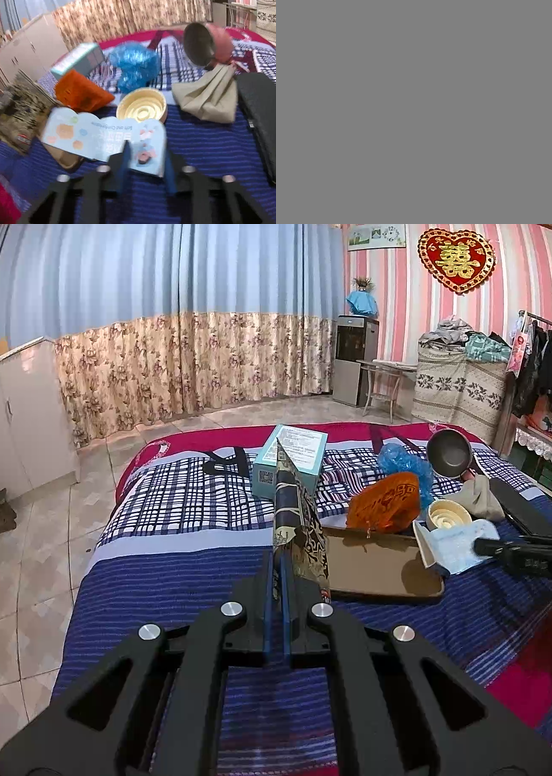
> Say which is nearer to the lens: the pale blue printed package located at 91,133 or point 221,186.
point 221,186
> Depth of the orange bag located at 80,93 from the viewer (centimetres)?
16.2
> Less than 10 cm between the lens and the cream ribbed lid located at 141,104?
No
